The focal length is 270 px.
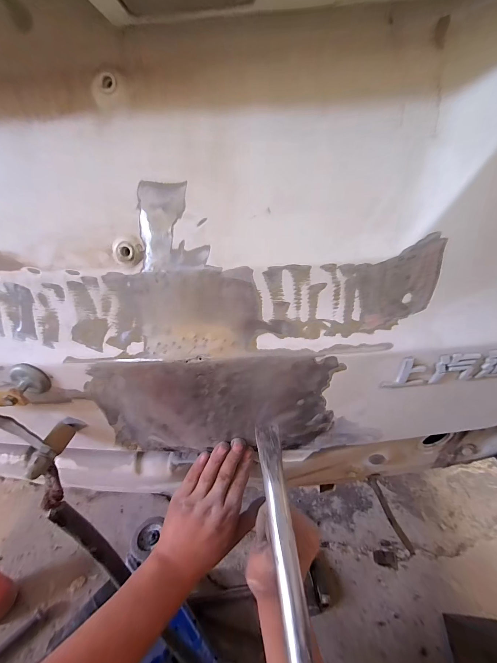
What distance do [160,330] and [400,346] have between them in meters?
0.209

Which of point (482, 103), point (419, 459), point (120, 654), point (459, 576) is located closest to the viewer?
point (482, 103)

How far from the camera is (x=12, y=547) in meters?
0.723

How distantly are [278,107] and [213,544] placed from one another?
16.54 inches

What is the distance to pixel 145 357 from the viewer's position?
242mm

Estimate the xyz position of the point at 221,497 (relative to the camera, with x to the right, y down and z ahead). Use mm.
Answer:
(-30, 191, 308)

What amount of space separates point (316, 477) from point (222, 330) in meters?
0.312

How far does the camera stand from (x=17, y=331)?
9.82 inches

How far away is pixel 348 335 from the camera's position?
237mm

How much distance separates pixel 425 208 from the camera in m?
0.210

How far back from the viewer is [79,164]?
21.3 centimetres

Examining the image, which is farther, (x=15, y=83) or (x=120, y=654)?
(x=120, y=654)

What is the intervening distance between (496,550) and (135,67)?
1133 millimetres

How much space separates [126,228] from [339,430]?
0.927 feet

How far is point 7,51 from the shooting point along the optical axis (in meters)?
0.198

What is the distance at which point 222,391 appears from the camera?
0.255 meters

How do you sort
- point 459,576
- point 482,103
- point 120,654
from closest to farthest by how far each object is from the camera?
1. point 482,103
2. point 120,654
3. point 459,576

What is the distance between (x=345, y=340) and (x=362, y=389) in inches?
2.37

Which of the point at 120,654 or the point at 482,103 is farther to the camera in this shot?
the point at 120,654

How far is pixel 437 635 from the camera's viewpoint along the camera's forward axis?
54.4cm

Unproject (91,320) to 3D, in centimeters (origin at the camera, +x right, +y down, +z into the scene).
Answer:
(-13.8, -0.9, 24.1)

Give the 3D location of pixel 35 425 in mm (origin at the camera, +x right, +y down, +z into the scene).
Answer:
(-221, 99, 279)

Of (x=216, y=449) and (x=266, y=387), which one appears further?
(x=216, y=449)
